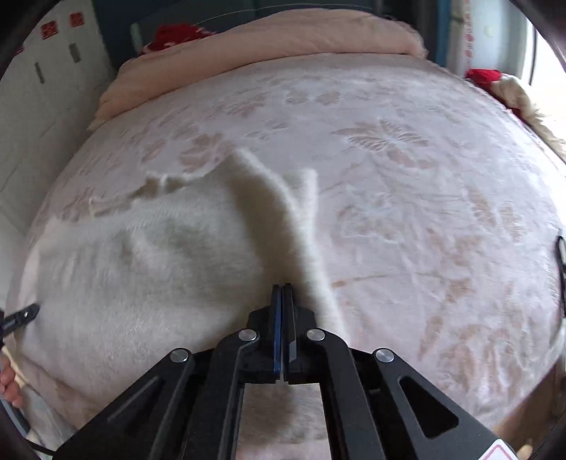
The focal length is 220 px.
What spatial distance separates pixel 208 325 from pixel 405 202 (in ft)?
0.673

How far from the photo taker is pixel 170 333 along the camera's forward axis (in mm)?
125

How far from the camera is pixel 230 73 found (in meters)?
0.623

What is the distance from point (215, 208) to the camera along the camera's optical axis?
0.176m

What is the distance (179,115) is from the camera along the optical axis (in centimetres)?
42.6

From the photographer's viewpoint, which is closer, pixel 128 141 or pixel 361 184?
pixel 361 184

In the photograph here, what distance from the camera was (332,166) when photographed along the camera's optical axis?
0.236 meters

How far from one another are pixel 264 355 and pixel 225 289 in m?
0.074

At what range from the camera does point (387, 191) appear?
20.5 centimetres

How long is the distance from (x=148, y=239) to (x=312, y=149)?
212 millimetres

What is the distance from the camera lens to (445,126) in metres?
0.286

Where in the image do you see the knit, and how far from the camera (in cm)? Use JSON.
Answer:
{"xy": [276, 197], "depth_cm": 15.3}

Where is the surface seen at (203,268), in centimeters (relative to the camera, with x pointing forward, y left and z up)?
(14.6, 5.7, -2.1)

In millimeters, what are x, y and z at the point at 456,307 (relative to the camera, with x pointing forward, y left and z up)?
(129, -137, -55)

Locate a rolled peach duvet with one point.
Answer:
(283,38)

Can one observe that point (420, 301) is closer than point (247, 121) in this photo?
Yes

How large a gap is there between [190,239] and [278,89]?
43.1 centimetres

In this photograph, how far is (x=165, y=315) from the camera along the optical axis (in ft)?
0.432

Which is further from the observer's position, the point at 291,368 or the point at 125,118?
the point at 125,118
